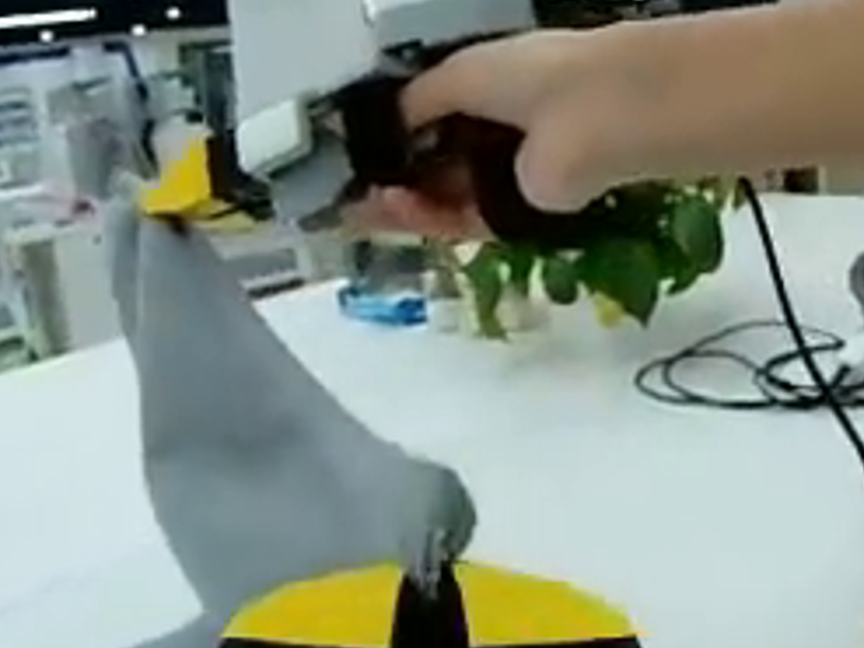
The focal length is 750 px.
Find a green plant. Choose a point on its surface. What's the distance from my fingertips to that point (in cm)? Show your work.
Where the fingertips would meet: at (445, 516), depth ≈ 12.4 cm
Green plant: at (666, 225), depth ≈ 79.1 cm
Ahead = object depth − fingertip depth = 79.1 − 12.4 = 66.7 cm
Right of the fingertips ≈ 22.8 cm
Down from the fingertips ≈ -5.4 cm
Straight-line distance = √(ahead² + right² + down²) = √(66.7² + 22.8² + (-5.4)²) = 70.7 cm
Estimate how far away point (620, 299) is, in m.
0.80
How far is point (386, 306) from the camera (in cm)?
107.9
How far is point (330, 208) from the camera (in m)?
0.29
